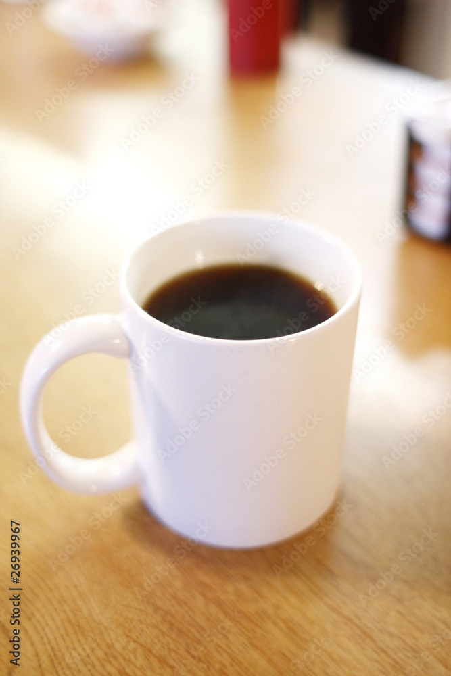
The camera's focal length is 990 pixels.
Q: Can you estimate how far the mug handle at pixel (x=32, y=407) is from the mug rim at pixel (x=249, y=341)? In m, please.
A: approximately 0.075 m
Q: Can you estimate how far the white ceramic mug at pixel (x=218, y=391) is from the black coffee at pixel (x=239, y=303)? In m, please.
A: approximately 0.072 m
Q: Estimate the actual length of the mug rim. In m, please.
A: approximately 0.082 m
Q: Which sits in front relative to the camera, the black coffee or the mug handle?
A: the mug handle
Q: Looking at the picture, what's the actual width of the mug handle? In m, please.
A: approximately 0.039 m
Q: Guess how far the white ceramic mug is from the lens. In m, please.
A: approximately 0.315 m
